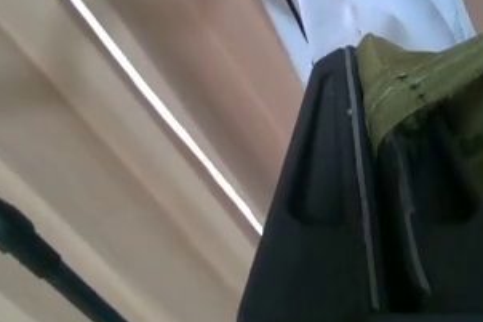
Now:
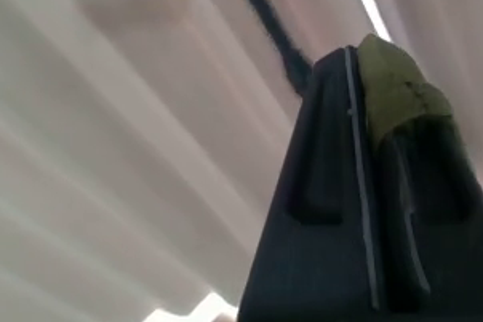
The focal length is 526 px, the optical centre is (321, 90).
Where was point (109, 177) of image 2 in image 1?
out of view
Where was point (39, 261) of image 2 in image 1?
out of view
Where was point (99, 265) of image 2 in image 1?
out of view
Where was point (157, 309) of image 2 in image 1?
out of view
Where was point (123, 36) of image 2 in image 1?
out of view
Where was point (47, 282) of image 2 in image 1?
out of view
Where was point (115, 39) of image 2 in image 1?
out of view
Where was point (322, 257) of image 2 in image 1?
on the gripper
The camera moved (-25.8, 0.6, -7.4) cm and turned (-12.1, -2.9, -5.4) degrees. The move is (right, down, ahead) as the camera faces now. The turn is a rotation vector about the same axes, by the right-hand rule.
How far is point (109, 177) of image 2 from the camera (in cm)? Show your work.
Same point in image 1: out of view, so can't triangulate
Estimated depth: about 106.0 cm
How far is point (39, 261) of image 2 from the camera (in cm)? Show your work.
Same point in image 1: out of view, so can't triangulate
Estimated depth: about 119.9 cm
